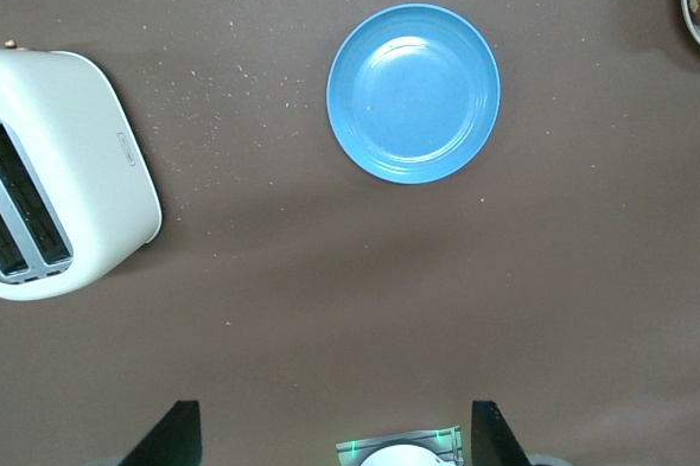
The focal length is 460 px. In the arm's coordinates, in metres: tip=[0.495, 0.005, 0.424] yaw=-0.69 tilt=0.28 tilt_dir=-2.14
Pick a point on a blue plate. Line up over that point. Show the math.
Blue plate: pixel (414, 77)
Where the gripper would land: (345, 163)
Offset right in the picture ≈ 0.083 m
Offset up in the picture ≈ 0.100 m
Picture right, in the arm's axes = (cos(yaw), sin(yaw)) = (cos(-0.69), sin(-0.69)) = (0.771, -0.637)
Picture up, in the arm's axes = (-sin(yaw), cos(yaw)) = (0.637, 0.771)
Move = offset right * picture right + offset up * picture up = 0.083 * (0.771, -0.637) + 0.100 * (0.637, 0.771) = (0.128, 0.024) m
Goal = tip + move = (0.495, 0.005) + (0.128, 0.024) = (0.623, 0.029) m
Length of the move = sqrt(0.128^2 + 0.024^2) = 0.130 m
Already lined up (within 0.02 m)? 0.130 >= 0.02, so no
